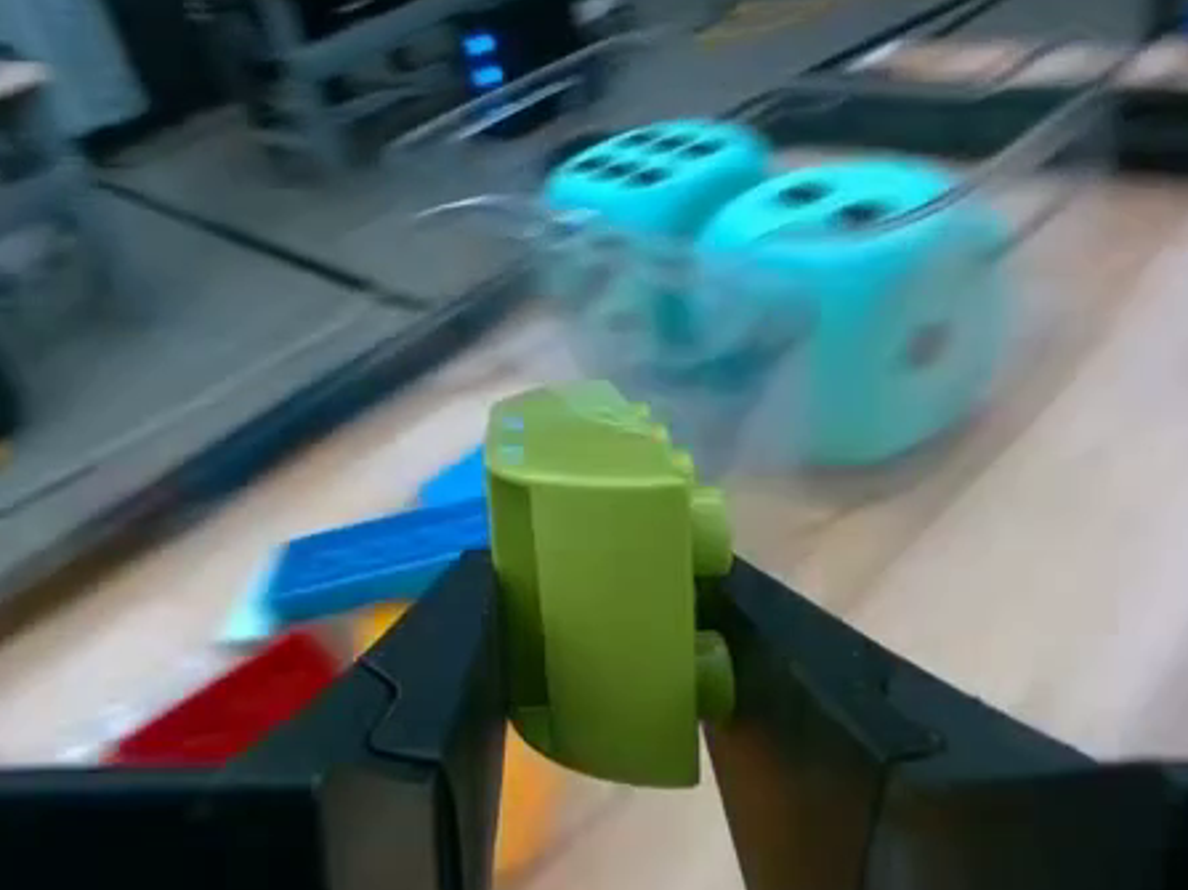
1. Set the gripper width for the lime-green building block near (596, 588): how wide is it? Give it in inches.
approx. 0.8 inches
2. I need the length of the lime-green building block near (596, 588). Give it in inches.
approx. 2.0 inches
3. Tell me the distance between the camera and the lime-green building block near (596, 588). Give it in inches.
approx. 3.5 inches
